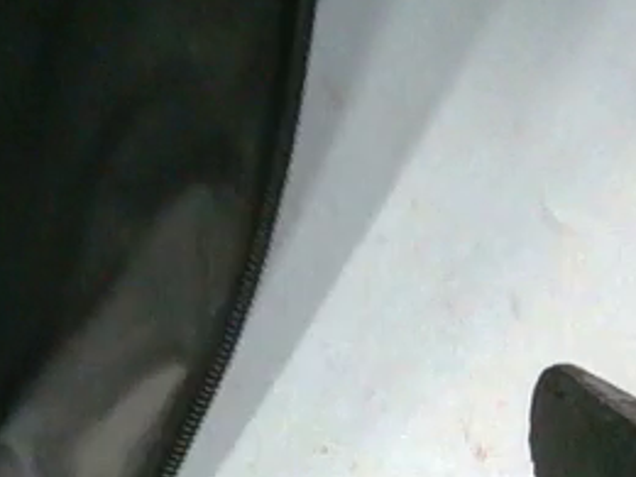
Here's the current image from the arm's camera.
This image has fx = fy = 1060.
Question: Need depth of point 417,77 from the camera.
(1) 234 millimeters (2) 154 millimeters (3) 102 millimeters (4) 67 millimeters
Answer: 1

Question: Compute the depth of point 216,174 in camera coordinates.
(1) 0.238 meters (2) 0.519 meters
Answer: 1

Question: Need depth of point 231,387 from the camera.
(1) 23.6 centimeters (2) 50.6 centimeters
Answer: 1

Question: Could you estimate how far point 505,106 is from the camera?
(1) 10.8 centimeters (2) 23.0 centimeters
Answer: 2

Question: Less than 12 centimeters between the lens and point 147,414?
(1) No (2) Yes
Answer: 1

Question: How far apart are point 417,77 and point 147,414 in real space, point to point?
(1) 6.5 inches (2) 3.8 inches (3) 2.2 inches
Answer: 2

